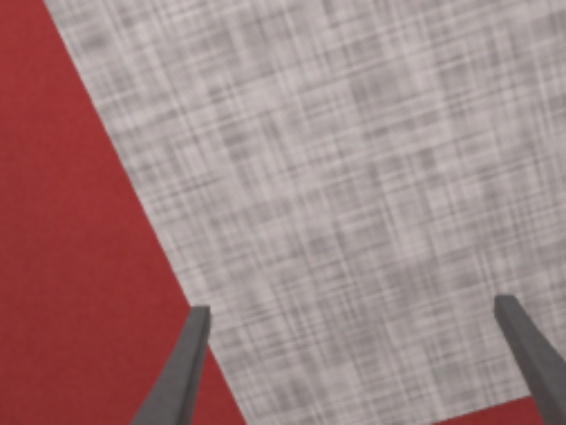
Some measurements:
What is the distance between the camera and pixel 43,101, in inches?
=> 7.1in, roughly.
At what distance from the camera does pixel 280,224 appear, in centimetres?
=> The camera is 19.7cm from pixel 280,224.
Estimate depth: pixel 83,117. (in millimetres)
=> It's about 182mm away.
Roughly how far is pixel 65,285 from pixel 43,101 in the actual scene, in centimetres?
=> Around 6.2cm, point to point.
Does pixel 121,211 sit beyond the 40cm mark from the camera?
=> No.
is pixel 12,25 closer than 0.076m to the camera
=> No.
